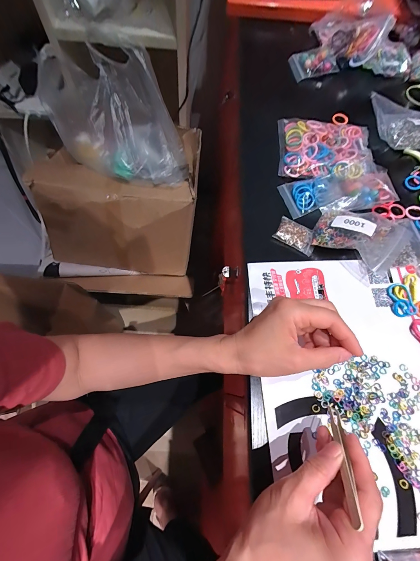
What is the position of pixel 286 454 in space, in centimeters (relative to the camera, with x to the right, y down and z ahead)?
(8.3, 19.6, 24.6)

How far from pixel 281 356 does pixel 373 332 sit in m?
0.165

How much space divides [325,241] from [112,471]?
0.468 m

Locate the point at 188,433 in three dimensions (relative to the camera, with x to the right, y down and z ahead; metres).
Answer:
(-0.088, 0.604, 0.851)

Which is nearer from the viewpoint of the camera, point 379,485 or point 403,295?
point 379,485

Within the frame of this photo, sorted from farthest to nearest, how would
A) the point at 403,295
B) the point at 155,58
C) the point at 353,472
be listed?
the point at 155,58 > the point at 403,295 > the point at 353,472

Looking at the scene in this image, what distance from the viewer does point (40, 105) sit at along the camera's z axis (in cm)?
69.7

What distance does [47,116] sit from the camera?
0.717 metres

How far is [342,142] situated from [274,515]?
0.497 metres

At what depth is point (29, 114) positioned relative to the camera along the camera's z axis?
2.389ft

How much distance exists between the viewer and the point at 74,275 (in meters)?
0.767

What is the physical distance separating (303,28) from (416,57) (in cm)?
20.8

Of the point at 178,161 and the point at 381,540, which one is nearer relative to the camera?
the point at 381,540

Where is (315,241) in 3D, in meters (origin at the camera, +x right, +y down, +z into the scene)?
(0.143, -0.045, 0.357)

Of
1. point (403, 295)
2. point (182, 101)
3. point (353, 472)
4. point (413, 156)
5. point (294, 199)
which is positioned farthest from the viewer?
point (182, 101)

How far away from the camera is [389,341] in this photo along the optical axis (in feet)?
1.030

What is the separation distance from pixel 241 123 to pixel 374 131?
245 mm

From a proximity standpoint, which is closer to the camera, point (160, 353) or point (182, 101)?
point (160, 353)

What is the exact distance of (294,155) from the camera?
41.5cm

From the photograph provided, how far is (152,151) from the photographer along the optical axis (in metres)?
0.683

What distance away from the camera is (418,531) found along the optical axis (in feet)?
0.744

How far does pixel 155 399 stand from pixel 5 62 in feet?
3.223

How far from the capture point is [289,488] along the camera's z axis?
7.13 inches
